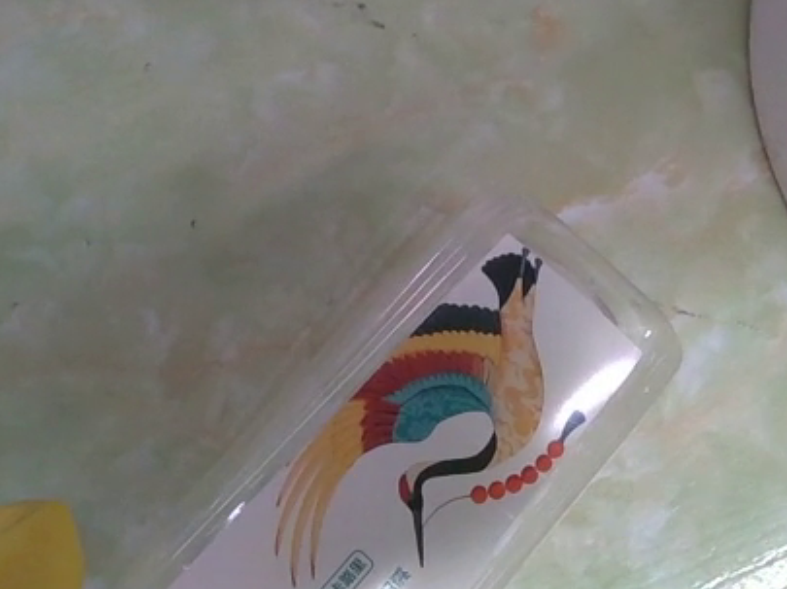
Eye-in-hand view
> Tell me the sideways offset of the labelled bottle seen at (409,459) relative to the end effector. Measure in cm. Round it. Say it as you would aloud.
Left one centimetre.
> Estimate depth: the labelled bottle seen at (409,459). Measure in cm. Round it. Say it as you would aloud.
Fourteen centimetres.
